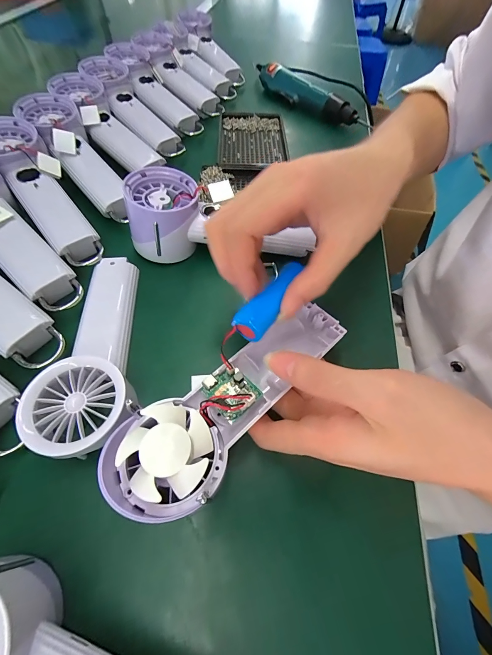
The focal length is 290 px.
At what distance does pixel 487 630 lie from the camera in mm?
718

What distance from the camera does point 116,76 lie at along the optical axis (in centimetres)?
39.4

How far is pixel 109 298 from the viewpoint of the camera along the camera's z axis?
0.25 meters

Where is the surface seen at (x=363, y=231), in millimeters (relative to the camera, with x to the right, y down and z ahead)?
(71, -58, 176)

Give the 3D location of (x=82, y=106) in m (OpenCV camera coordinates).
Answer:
(-0.191, -0.259, 0.342)

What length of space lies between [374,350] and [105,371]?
21.9 centimetres

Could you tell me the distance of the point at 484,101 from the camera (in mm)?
256

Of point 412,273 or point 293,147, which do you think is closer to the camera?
point 412,273

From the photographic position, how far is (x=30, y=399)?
0.596ft

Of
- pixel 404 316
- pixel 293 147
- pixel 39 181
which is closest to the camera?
pixel 39 181

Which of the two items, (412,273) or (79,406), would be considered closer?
(79,406)

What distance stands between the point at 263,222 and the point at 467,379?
0.23 metres

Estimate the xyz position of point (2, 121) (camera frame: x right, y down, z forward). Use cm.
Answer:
(-24.8, -21.1, 29.7)

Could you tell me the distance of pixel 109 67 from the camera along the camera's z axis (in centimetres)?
40.5

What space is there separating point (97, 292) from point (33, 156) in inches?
6.63

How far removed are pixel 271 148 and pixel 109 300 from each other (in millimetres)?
303

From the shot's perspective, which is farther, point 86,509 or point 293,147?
point 293,147

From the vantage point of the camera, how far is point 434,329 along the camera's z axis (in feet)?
0.95

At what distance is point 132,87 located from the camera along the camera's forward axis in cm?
41.3

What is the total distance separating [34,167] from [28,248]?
0.11 meters

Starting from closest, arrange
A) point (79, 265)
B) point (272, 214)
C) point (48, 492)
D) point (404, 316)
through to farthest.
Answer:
point (272, 214), point (48, 492), point (79, 265), point (404, 316)

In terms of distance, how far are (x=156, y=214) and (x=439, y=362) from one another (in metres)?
0.29

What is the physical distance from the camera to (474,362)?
0.799ft
